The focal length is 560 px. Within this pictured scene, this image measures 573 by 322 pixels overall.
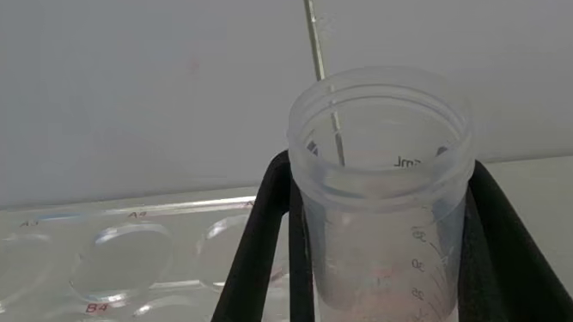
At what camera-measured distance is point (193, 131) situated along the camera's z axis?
0.941 ft

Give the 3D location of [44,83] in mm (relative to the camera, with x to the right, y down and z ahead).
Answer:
(-117, -37, 280)

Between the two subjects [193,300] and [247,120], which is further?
[247,120]

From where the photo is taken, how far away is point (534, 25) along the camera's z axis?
0.24 m

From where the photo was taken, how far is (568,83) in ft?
0.84

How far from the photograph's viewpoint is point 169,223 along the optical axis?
0.955ft

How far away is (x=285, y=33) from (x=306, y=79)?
25 millimetres

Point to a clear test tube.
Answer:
(385, 252)

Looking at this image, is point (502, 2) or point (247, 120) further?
point (247, 120)

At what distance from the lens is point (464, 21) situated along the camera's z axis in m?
0.24

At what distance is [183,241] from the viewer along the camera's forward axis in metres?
0.28

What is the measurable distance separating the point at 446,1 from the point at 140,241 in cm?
18.4

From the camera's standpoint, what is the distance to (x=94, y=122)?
0.951 ft

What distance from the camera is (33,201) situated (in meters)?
0.33

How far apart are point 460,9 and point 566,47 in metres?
0.05

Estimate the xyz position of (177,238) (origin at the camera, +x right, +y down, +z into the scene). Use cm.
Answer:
(-5.4, 3.9, 28.0)

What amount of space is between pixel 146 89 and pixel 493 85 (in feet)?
0.55
